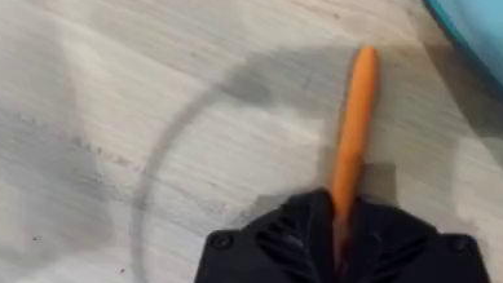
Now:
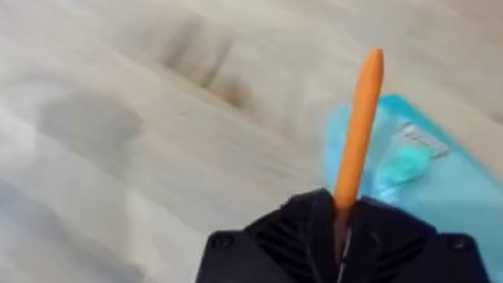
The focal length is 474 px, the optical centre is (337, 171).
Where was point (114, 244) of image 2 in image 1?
[33, 107]
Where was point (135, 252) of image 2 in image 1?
[72, 116]
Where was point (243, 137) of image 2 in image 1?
out of view
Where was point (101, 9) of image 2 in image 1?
out of view
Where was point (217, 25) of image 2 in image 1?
out of view
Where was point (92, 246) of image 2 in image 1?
out of view
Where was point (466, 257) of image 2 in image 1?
on the gripper
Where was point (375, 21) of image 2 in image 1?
out of view
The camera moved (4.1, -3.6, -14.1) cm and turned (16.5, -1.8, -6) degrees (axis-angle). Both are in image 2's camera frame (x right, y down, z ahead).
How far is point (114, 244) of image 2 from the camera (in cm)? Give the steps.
Match in image 1: (33, 107)
Lens distortion: small
Without the rotation = (33, 107) rotated by (-16.5, 1.8, 6) degrees = (57, 214)
Disparity in x = 57 - 114 = -57 px
Pixels from centre = 57 - 337 = -280 px
Depth = (focal length · move right - pixels from centre · move ahead) / disparity = (474 · 4.1 - (-280) · (-14.1)) / (-57) = (1943.4 - 3948) / (-57) = -2004.6 / (-57) = 35.2 cm
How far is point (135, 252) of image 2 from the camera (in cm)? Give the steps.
Match in image 1: (72, 116)
Lens distortion: small
Without the rotation = (72, 116) rotated by (-16.5, 1.8, 6) degrees = (91, 227)
Disparity in x = 91 - 135 = -44 px
Pixels from centre = 91 - 337 = -246 px
Depth = (focal length · move right - pixels from centre · move ahead) / disparity = (474 · 4.1 - (-246) · (-14.1)) / (-44) = (1943.4 - 3468.6) / (-44) = -1525.2 / (-44) = 34.7 cm
